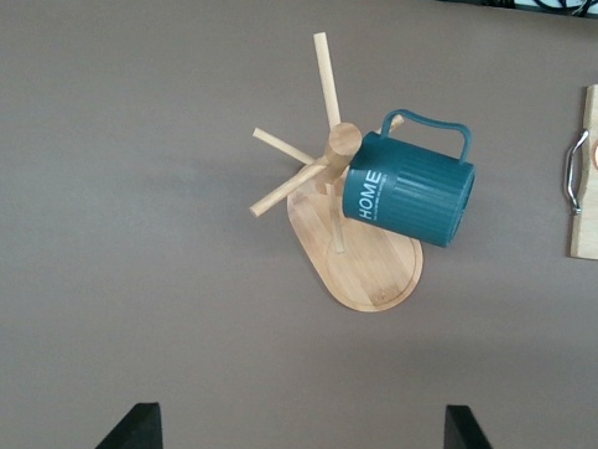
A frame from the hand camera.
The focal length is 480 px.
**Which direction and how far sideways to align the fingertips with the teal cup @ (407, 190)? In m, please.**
0.070 metres to the right

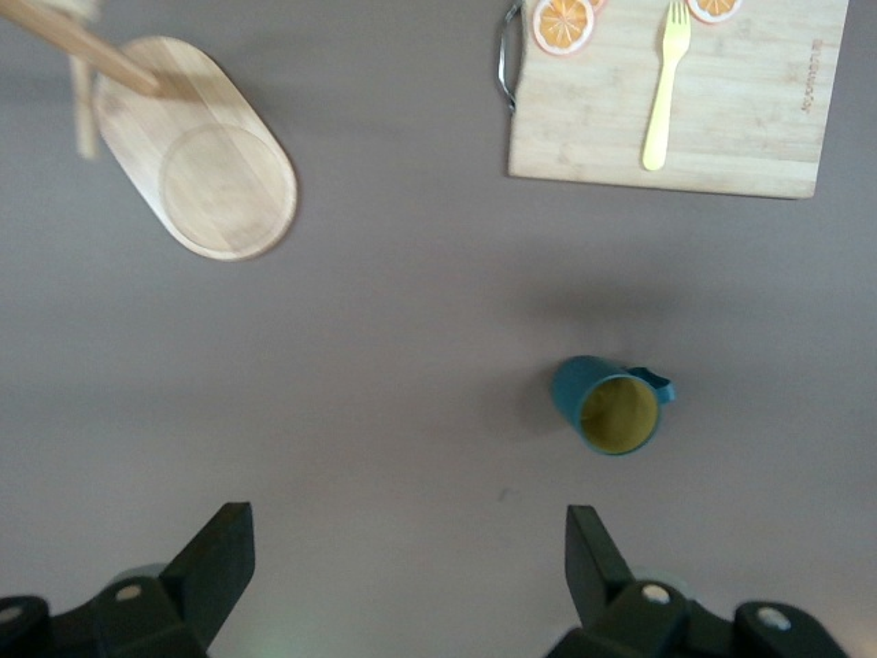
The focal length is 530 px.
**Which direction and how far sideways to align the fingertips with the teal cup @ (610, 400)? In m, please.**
0.190 metres to the right

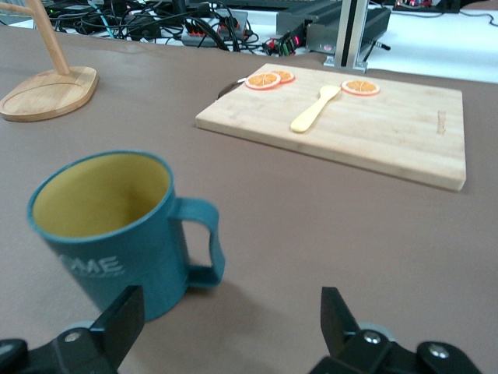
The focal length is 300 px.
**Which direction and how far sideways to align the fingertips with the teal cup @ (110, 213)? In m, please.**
0.099 metres to the left

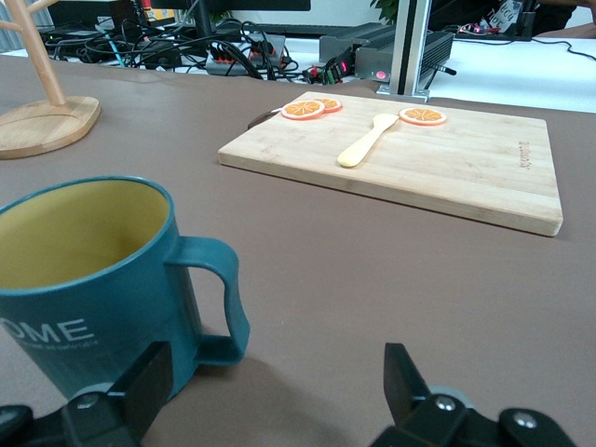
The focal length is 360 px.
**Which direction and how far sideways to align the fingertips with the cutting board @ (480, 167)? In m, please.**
0.187 metres to the right

